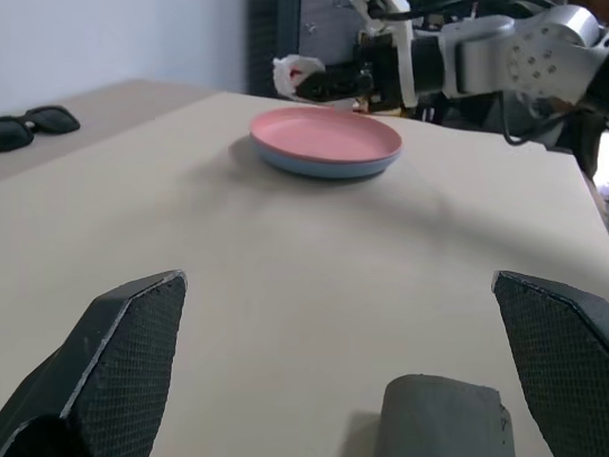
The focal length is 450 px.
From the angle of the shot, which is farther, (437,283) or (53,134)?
(53,134)

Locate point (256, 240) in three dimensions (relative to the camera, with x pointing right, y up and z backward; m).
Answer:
(-0.040, -0.011, -0.378)

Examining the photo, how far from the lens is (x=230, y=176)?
492mm

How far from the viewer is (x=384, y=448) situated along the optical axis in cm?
18.0

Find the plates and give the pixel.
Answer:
(327, 144)

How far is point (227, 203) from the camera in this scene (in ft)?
1.426

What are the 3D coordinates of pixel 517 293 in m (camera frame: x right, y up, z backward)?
(0.045, -0.014, -0.093)

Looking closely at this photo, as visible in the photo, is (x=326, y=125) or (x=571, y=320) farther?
(x=326, y=125)

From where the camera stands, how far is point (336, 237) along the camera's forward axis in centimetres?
38.9

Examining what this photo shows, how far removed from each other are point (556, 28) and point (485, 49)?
0.051m

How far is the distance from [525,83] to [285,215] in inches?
9.01

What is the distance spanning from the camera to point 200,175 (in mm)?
492

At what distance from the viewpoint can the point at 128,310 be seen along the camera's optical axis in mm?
73

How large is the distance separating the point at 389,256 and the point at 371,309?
0.073 m

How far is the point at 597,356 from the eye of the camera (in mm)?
66

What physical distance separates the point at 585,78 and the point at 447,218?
0.160 meters

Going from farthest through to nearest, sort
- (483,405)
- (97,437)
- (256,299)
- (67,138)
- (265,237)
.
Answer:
1. (67,138)
2. (265,237)
3. (256,299)
4. (483,405)
5. (97,437)

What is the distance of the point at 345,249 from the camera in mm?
372
